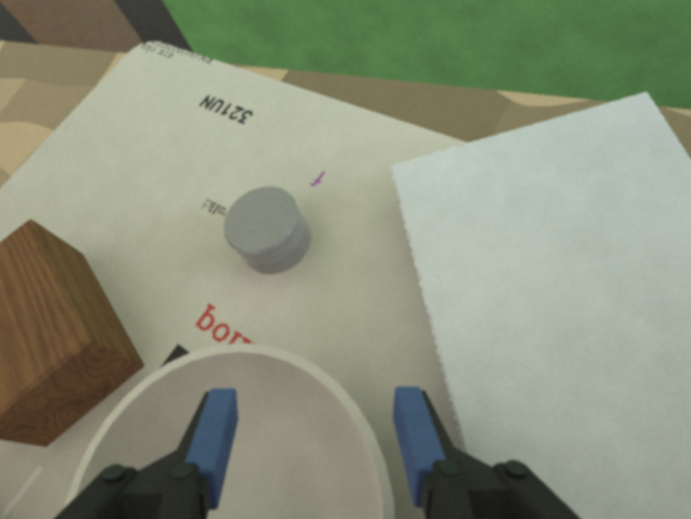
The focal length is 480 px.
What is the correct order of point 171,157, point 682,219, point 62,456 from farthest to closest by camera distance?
1. point 171,157
2. point 62,456
3. point 682,219

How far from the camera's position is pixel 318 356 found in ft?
0.594

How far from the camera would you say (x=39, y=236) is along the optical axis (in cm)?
19.7

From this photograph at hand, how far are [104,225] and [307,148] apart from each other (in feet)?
0.357

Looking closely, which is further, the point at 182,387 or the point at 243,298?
the point at 243,298

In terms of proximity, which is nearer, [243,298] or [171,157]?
[243,298]

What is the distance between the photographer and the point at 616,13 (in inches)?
19.47

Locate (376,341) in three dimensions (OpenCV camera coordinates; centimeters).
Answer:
(1.1, 3.0, 17.9)

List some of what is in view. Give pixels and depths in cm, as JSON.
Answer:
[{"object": "block", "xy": [33, 338], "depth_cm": 17.2}, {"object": "box", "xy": [583, 324], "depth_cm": 14.1}, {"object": "cylinder", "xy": [268, 230], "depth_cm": 18.8}, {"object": "bowl", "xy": [275, 468], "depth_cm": 16.2}]

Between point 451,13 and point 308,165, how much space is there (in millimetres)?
430

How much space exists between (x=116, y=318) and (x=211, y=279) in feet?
0.147

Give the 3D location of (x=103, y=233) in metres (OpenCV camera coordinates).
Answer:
(-0.121, -0.013, 0.237)

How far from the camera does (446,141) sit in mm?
213

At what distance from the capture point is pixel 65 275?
19.1cm

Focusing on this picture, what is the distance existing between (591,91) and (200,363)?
23.09 inches

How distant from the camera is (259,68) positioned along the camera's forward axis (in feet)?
0.874

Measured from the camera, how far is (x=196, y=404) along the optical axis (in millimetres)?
166

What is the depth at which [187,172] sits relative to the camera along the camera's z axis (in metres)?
0.242
